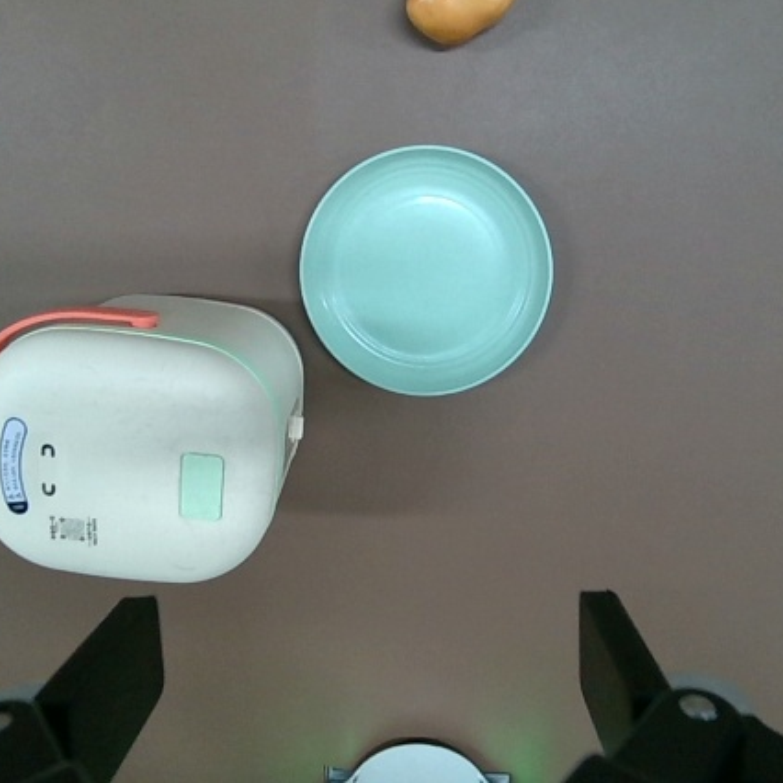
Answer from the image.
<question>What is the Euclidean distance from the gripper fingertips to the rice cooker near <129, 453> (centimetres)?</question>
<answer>about 32.0 centimetres</answer>
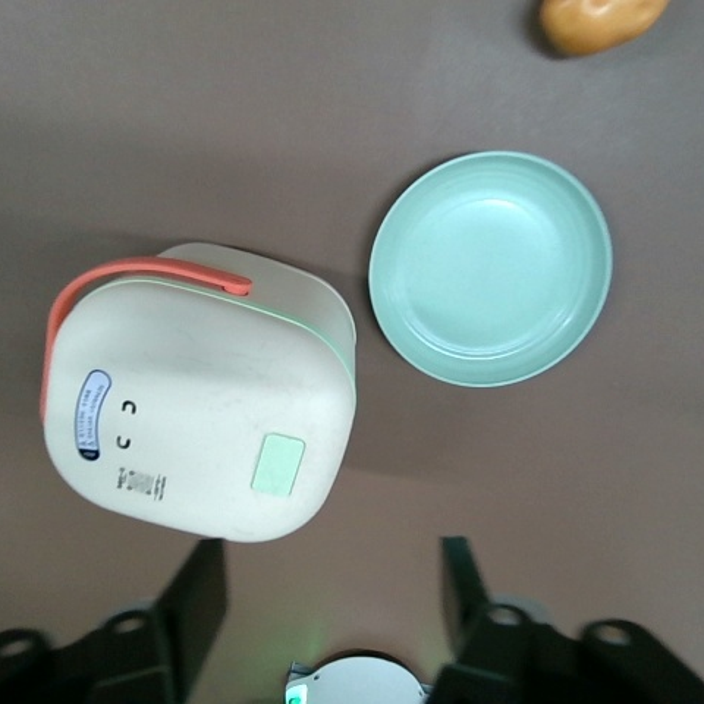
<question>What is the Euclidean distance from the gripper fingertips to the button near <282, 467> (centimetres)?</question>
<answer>about 20.2 centimetres</answer>
